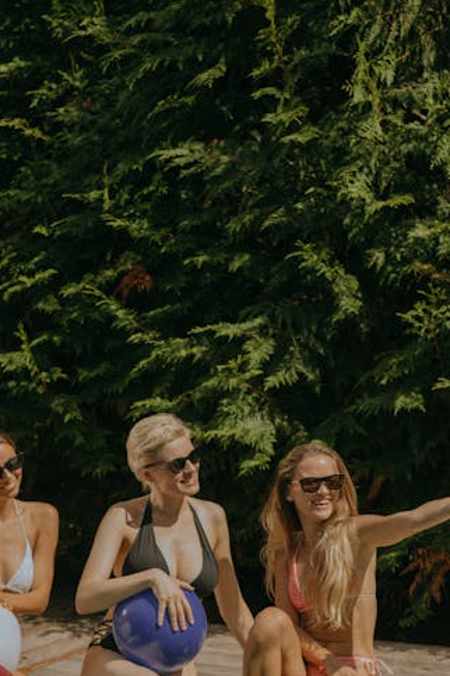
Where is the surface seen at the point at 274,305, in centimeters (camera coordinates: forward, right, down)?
(725, 28, -18)

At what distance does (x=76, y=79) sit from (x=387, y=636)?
13.0 ft

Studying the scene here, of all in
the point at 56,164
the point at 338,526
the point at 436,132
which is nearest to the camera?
the point at 338,526

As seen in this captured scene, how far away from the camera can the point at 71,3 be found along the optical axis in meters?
8.43

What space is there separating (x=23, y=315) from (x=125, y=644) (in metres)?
3.86

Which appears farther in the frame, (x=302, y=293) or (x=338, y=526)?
(x=302, y=293)

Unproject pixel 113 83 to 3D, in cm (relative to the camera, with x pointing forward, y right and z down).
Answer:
(808, -70, -160)

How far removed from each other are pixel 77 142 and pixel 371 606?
417 centimetres

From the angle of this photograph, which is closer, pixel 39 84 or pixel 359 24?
pixel 359 24

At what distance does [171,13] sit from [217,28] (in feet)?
0.97

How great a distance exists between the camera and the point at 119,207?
782 cm

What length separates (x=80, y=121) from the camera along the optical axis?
8.09 meters

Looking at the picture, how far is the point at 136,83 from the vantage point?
7985mm

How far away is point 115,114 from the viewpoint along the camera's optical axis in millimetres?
7975

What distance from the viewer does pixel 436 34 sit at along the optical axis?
283 inches

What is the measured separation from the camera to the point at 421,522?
4441 mm

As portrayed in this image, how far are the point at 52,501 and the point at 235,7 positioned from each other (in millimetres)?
3408

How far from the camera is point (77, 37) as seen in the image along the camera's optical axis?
27.7ft

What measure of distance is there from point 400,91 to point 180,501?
10.0 feet

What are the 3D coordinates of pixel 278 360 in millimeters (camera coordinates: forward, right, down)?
(7138, 300, 125)

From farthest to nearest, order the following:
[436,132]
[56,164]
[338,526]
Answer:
[56,164] > [436,132] > [338,526]

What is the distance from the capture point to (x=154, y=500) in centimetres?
506
